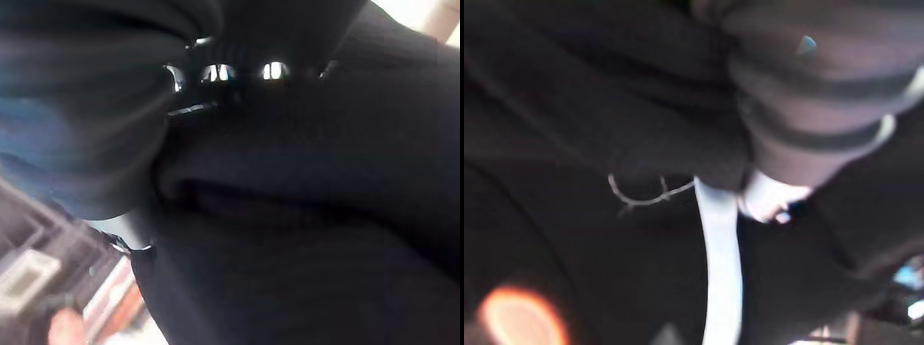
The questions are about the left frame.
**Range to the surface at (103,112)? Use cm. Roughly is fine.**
6 centimeters.

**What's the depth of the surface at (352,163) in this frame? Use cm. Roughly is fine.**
6 centimeters.

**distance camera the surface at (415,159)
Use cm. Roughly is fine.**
7 centimeters.

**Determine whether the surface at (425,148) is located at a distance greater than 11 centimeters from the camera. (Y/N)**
N.

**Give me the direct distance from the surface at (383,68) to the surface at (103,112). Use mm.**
73 millimeters.

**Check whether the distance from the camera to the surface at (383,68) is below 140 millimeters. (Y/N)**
Y.

